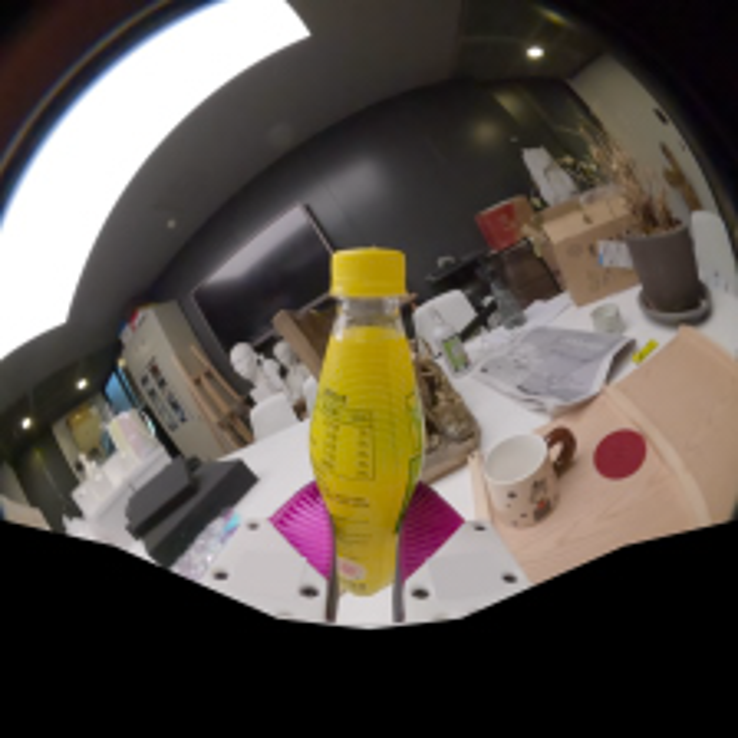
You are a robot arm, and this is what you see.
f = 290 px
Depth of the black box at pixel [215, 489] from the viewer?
768 mm
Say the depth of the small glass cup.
466 mm
